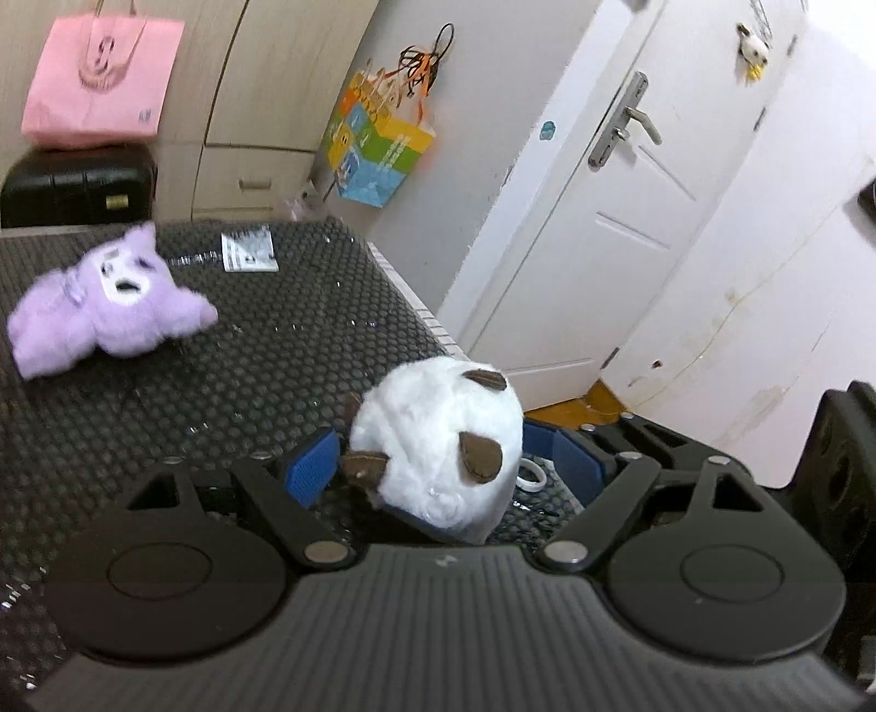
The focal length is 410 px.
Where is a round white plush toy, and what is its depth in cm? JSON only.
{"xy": [438, 433], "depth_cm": 14.1}
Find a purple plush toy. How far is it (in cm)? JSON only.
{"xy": [109, 306], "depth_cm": 14.3}
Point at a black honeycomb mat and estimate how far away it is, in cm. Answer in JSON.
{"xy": [247, 383], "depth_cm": 19.1}
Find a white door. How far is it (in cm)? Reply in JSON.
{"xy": [601, 218], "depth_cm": 83.7}
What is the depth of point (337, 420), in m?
0.20
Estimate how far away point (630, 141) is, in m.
0.71
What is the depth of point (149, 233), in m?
0.20
